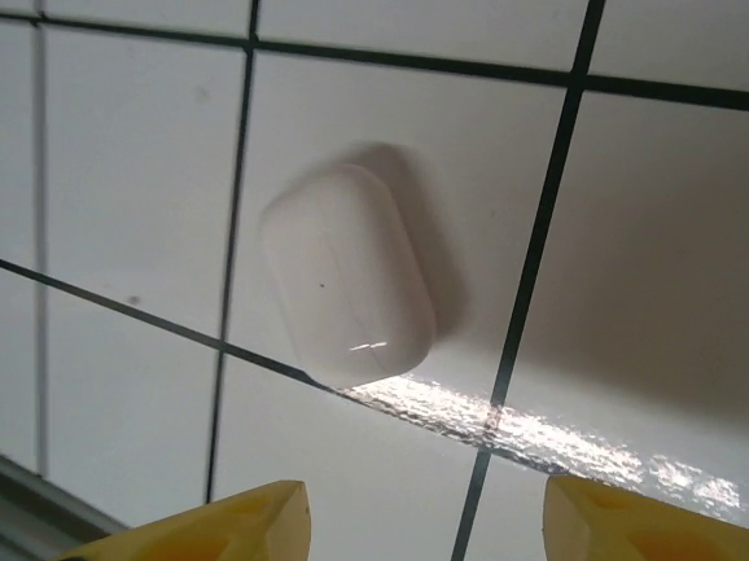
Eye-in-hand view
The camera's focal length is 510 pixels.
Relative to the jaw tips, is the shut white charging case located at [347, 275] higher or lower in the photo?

higher

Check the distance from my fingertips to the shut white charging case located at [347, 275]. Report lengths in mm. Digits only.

67

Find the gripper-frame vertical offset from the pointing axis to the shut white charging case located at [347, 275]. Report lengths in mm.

up: 20

